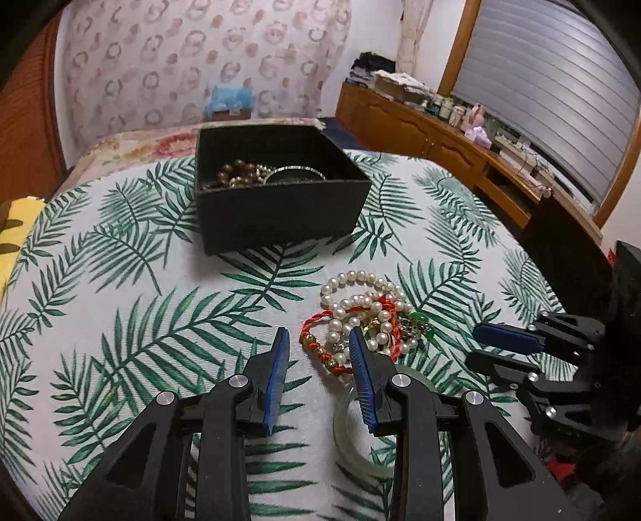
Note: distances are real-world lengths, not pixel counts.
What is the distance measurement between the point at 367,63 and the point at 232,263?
2.243 meters

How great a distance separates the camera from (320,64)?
1.512 meters

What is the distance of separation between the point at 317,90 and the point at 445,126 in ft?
3.823

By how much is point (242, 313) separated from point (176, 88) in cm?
205.0

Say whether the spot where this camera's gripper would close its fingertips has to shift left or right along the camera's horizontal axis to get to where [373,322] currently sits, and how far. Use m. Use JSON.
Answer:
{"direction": "right", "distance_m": 0.034}

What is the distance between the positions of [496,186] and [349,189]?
1261 mm

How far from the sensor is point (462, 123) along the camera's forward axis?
4.004 ft

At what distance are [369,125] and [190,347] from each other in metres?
1.990

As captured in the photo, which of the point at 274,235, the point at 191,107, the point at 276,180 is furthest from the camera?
the point at 191,107

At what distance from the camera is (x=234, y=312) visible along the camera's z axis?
0.488 ft

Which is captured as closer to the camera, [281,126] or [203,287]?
[203,287]

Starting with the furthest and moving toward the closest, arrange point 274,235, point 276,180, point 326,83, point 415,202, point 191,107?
point 326,83
point 191,107
point 415,202
point 276,180
point 274,235

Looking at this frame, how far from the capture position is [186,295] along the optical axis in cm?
14.8

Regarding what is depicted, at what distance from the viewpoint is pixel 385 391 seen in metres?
0.076

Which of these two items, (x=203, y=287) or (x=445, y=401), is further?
(x=203, y=287)

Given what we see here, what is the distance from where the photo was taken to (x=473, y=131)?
3.402 ft

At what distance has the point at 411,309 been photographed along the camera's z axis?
0.178 meters

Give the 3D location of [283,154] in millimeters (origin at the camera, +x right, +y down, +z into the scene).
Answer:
(-41, -132, 252)

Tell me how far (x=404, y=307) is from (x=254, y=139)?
217 millimetres

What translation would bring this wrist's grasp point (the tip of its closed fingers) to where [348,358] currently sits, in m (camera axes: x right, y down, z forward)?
(0.017, 0.015, 0.007)

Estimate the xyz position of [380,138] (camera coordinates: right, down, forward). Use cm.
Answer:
(44.8, -99.9, 159.3)

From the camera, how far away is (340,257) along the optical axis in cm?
19.9

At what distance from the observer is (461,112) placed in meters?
1.211

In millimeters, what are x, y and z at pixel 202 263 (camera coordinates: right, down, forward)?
(-87, -7, 166)

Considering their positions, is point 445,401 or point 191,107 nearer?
point 445,401

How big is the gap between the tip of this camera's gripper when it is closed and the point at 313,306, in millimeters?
36

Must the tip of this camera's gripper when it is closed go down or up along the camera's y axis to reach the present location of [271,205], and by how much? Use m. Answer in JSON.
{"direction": "up", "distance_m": 0.080}
